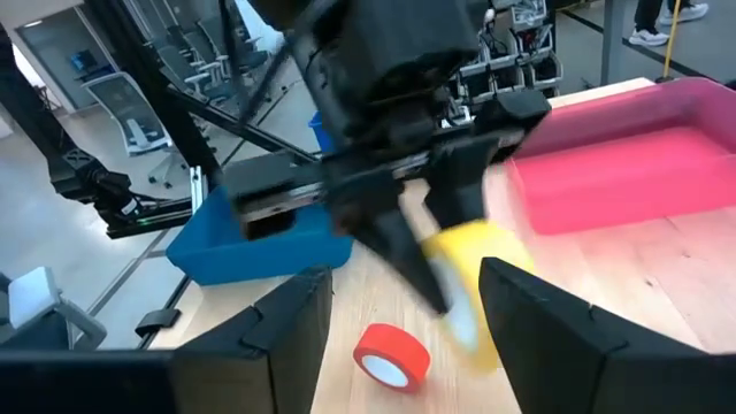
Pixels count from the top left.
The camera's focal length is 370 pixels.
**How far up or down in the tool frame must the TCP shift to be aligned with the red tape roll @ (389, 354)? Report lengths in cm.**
15.1 centimetres down

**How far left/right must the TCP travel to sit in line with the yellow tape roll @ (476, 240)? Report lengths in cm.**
3.4 centimetres right

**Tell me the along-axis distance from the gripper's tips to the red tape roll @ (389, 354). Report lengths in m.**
~0.135 metres

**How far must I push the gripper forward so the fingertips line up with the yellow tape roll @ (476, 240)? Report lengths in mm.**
~46 millimetres

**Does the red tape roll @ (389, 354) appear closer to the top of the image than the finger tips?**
no

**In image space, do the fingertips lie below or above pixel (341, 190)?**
below

